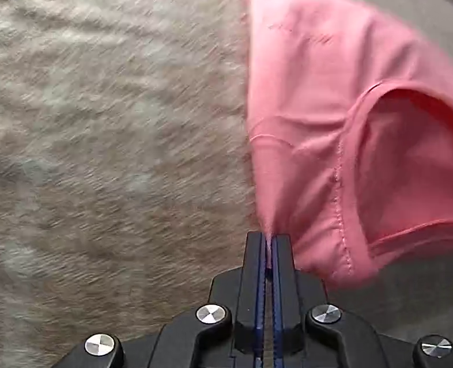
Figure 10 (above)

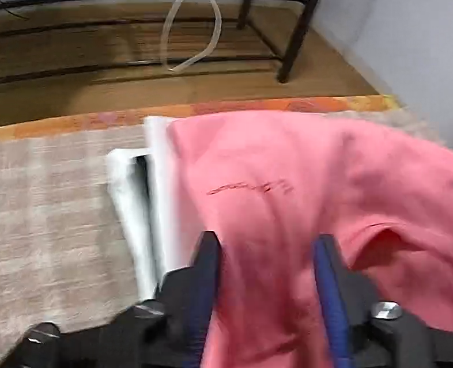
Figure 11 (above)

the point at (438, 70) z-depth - 80.2 centimetres.
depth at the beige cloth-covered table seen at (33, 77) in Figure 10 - 16.1 centimetres.
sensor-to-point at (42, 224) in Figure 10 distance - 14.1 centimetres.
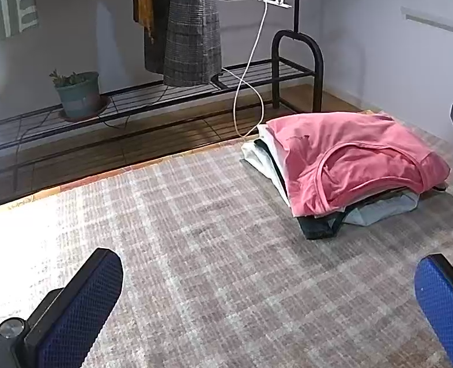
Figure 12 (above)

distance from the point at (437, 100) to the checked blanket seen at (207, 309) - 115.1 centimetres.
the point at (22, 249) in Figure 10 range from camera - 13.4 centimetres.
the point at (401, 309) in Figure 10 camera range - 19.3 centimetres.
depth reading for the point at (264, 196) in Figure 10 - 16.0 centimetres.
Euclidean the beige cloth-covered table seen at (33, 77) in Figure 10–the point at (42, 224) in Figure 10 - 7.9 centimetres.
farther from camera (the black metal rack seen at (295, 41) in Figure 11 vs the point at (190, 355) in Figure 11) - The black metal rack seen at (295, 41) in Figure 11.
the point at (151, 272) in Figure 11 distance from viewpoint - 18.3 centimetres.
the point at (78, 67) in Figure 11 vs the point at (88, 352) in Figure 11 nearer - The point at (88, 352) in Figure 11.
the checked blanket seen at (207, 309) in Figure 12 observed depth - 38.1 centimetres.
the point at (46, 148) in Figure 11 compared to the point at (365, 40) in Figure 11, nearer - The point at (46, 148) in Figure 11.
